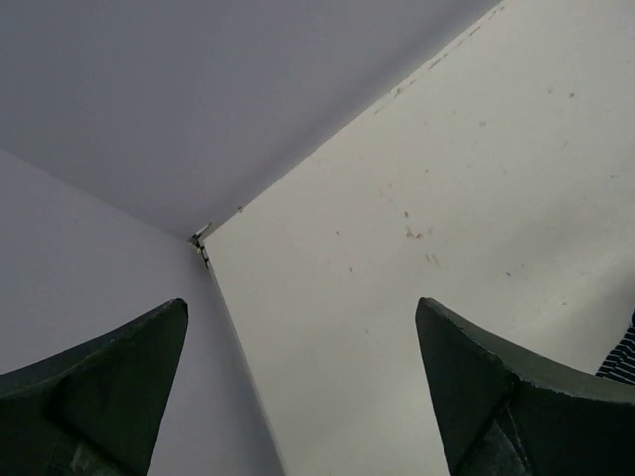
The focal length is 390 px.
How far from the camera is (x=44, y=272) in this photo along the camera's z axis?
397 mm

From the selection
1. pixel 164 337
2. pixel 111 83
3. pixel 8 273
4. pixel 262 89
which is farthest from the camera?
pixel 262 89

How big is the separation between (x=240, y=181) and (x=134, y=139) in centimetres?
18.4

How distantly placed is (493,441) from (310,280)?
47.8 centimetres

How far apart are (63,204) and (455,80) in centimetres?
56.9

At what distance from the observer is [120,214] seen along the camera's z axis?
1.906 ft

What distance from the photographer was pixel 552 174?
0.462 metres

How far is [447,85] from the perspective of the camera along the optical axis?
57.4 centimetres

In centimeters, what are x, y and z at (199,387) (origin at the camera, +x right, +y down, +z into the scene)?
(-15.9, 18.7, 49.3)

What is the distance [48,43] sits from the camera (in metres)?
0.391

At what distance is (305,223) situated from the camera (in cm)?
60.1

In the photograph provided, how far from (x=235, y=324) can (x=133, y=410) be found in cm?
50.1

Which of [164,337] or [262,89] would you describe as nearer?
[164,337]

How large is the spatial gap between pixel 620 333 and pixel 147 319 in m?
0.441

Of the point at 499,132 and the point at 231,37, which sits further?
the point at 499,132

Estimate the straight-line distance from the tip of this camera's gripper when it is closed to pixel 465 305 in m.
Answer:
0.355

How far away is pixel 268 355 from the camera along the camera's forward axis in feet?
1.792

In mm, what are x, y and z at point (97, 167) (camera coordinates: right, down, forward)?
(-305, -100, 516)

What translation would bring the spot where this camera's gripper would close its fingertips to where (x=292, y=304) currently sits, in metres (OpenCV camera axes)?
(-0.038, 0.067, 0.410)

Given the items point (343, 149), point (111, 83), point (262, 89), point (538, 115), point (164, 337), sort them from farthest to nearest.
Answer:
point (343, 149), point (262, 89), point (538, 115), point (111, 83), point (164, 337)

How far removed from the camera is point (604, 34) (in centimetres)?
49.5

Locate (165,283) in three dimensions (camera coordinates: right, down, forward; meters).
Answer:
(-0.235, 0.062, 0.571)

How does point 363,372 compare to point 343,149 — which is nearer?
point 363,372

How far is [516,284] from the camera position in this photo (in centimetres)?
43.7

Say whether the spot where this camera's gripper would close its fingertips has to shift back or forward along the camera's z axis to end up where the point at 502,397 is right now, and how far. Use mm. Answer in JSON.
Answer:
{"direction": "back", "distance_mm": 68}

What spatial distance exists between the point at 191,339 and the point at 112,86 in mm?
338

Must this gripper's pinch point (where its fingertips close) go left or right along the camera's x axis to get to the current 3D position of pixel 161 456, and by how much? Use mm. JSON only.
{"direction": "left", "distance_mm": 153}
